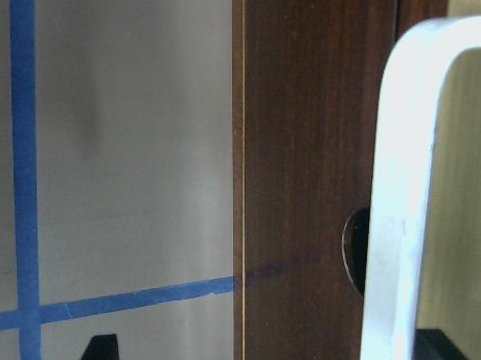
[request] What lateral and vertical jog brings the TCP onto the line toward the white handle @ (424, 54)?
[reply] 0.033 m to the right; 0.089 m up
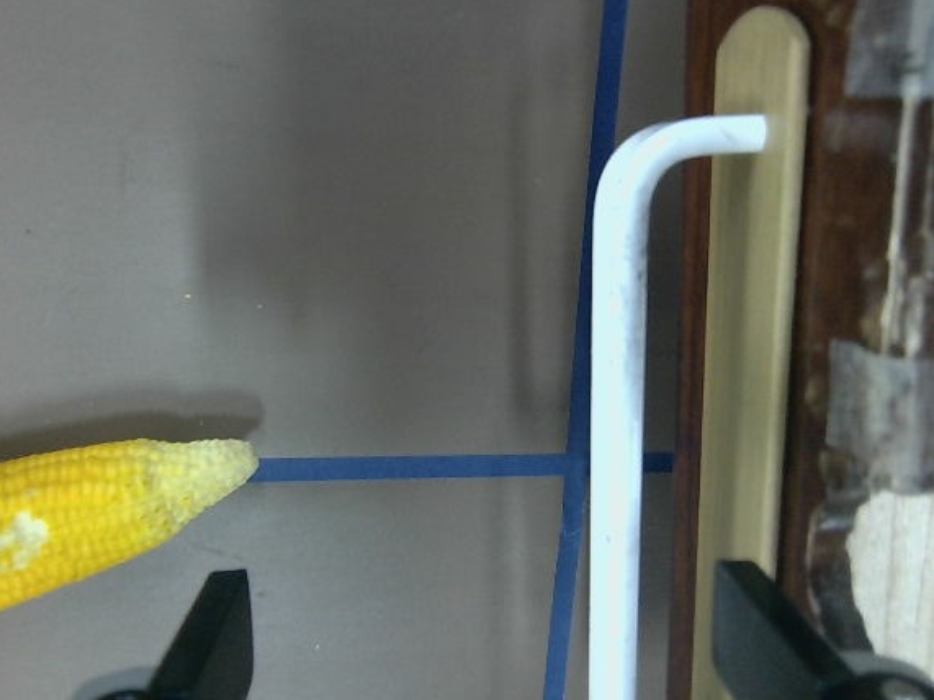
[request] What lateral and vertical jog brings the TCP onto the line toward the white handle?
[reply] 0.030 m to the right; 0.085 m up
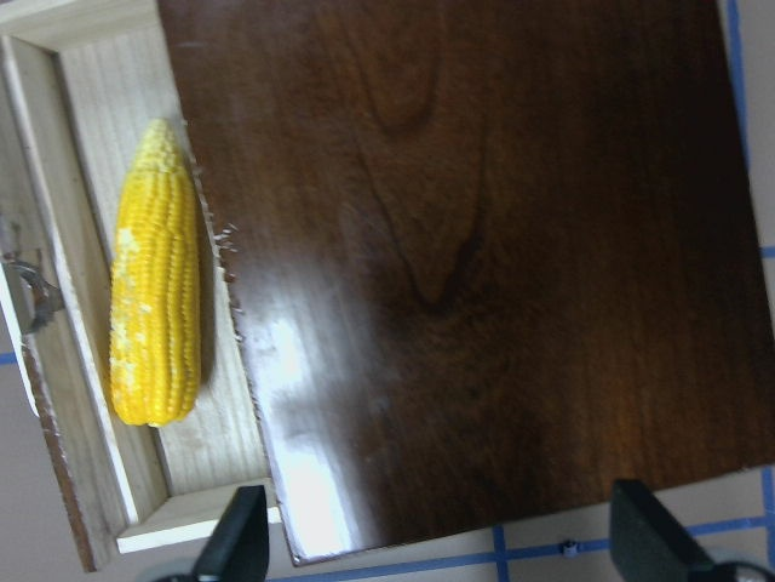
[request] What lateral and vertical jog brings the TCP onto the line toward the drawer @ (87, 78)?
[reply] 0.215 m to the left; 0.175 m up
